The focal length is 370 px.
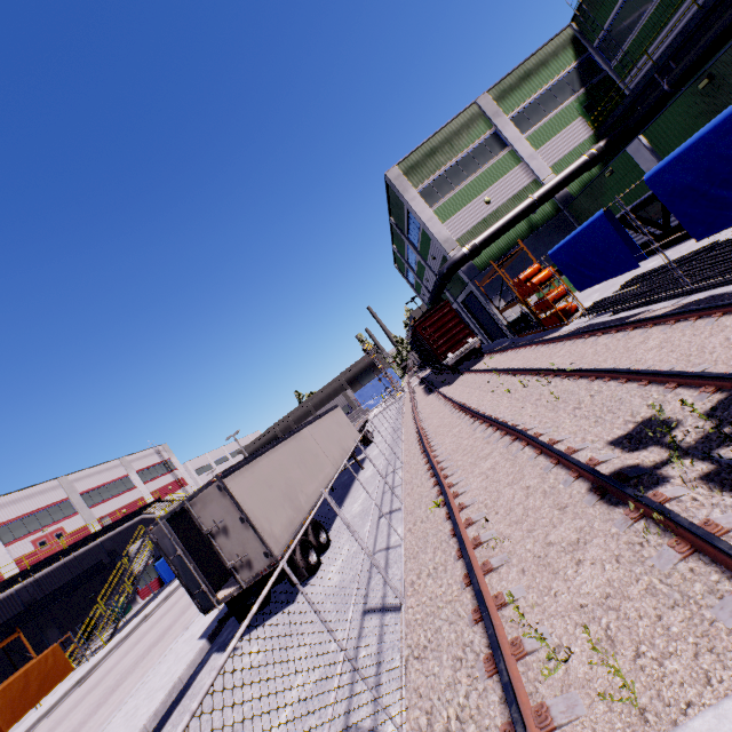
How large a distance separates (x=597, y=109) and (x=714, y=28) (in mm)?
8280

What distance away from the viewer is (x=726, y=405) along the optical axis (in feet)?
15.3

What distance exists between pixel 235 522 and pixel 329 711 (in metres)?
7.61

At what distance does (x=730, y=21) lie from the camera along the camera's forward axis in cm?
1644

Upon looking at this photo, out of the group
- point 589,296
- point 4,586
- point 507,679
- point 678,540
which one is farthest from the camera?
point 4,586

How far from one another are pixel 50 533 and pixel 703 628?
45806 millimetres

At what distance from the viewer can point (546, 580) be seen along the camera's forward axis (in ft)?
13.4

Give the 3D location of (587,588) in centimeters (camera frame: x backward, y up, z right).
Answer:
(-365, -222, 221)

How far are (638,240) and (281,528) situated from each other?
24.8 m

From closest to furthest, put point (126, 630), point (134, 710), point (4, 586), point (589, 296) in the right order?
point (134, 710)
point (589, 296)
point (126, 630)
point (4, 586)

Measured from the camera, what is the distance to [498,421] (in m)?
9.53

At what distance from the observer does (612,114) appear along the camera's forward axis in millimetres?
23375

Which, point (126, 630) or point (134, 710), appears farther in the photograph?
point (126, 630)

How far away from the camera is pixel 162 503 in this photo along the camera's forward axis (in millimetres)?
46469

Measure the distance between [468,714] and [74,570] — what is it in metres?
43.3

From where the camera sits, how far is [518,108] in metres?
25.8

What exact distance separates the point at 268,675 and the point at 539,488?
6.53 meters

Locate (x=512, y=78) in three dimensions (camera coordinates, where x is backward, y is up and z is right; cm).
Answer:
(-2589, 2035, 1040)

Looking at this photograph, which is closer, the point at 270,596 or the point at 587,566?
the point at 587,566

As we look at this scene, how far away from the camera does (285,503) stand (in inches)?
458

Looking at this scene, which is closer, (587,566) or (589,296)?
(587,566)

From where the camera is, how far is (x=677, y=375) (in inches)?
226

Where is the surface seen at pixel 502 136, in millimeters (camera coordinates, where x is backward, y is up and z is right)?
(-25906, 16232, 9674)
